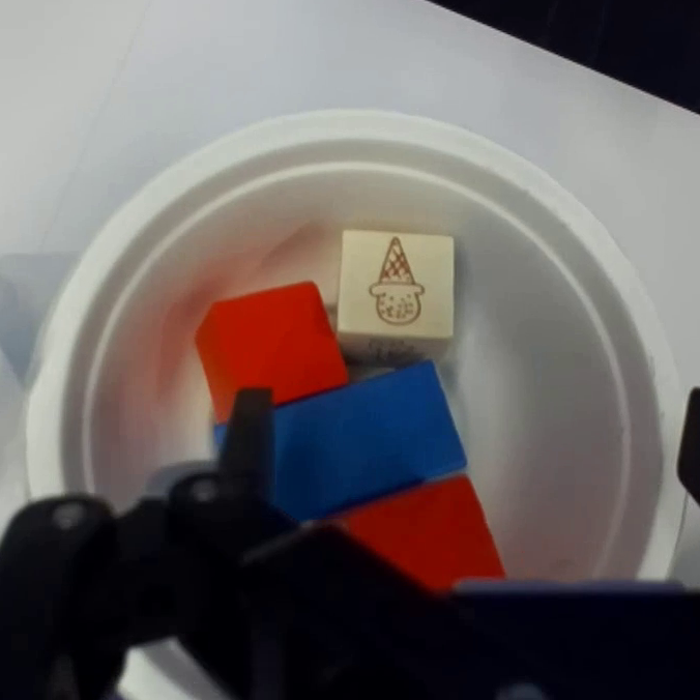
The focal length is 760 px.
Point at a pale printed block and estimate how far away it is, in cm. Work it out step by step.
Location: (397, 266)
Edges: (338, 296), (453, 302)
Size in pixels = sqrt((453 - 338)^2 + (302 - 296)^2) = 115 px
Physical size ≈ 3.1 cm
Distance = focal length * physical size / size in pixels = 760 * 3.1 / 115 = 20.5 cm
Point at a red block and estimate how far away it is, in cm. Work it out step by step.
Location: (268, 346)
Edges: (202, 367), (330, 328)
Size in pixels = sqrt((330 - 202)^2 + (367 - 328)^2) = 134 px
Physical size ≈ 3.6 cm
Distance = focal length * physical size / size in pixels = 760 * 3.6 / 134 = 20.4 cm
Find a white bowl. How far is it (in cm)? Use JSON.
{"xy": [558, 375], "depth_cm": 22.4}
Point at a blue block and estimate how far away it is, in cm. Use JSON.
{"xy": [365, 437], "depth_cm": 19.4}
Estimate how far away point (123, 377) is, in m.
0.19
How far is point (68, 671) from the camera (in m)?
0.08
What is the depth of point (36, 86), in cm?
24.2
